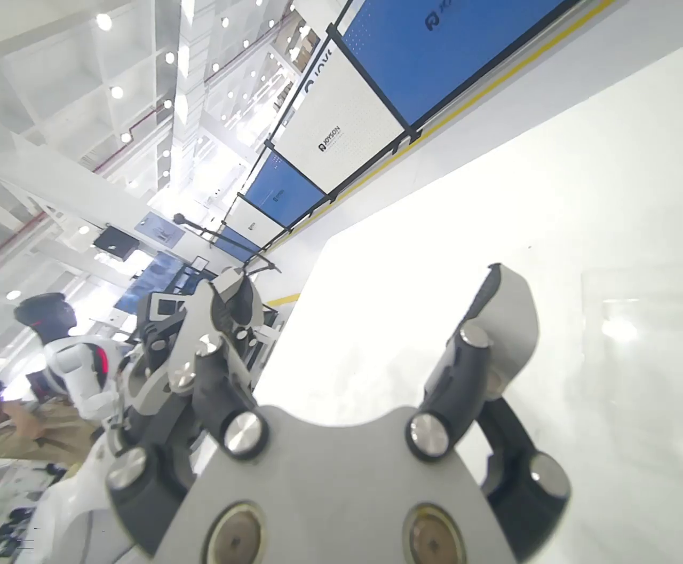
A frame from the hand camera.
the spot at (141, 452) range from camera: 6.3 cm
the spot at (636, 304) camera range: 18.0 cm
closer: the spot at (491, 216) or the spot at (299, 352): the spot at (491, 216)
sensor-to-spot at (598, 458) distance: 15.5 cm
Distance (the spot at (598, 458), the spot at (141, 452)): 24.7 cm
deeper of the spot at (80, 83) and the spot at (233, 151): the spot at (233, 151)
